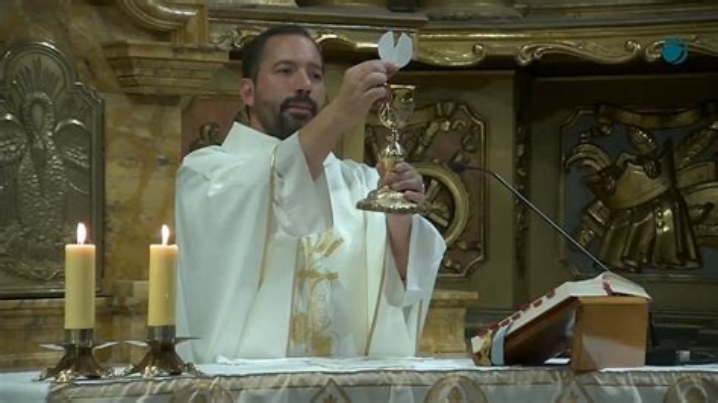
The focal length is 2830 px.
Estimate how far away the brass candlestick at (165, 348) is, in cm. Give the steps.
Edges: (123, 373), (198, 373)
Real span ≈ 13.6 cm
Span in pixels = 198 - 123 = 75 px
Depth = focal length × real span / span in pixels = 2830 × 13.6 / 75 = 513.2 cm
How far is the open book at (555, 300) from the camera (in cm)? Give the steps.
Edges: (470, 341), (642, 286)
Real span ≈ 35.3 cm
Span in pixels = √((642 - 470)² + (341 - 286)²) = 181 px
Depth = focal length × real span / span in pixels = 2830 × 35.3 / 181 = 551.9 cm
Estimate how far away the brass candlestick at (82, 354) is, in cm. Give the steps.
Edges: (40, 343), (118, 343)
Real span ≈ 13.8 cm
Span in pixels = 118 - 40 = 78 px
Depth = focal length × real span / span in pixels = 2830 × 13.8 / 78 = 500.7 cm
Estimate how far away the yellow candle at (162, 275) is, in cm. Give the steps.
Edges: (164, 224), (160, 326)
Real span ≈ 18.4 cm
Span in pixels = √((164 - 160)² + (326 - 224)²) = 102 px
Depth = focal length × real span / span in pixels = 2830 × 18.4 / 102 = 510.5 cm
